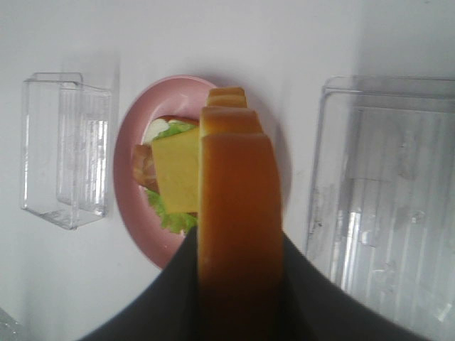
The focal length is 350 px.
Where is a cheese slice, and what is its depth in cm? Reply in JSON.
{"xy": [175, 152], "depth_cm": 35.6}
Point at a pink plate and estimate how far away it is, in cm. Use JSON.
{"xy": [175, 95], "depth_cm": 38.3}
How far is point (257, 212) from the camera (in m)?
0.08
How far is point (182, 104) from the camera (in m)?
0.38
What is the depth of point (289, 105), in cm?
32.4
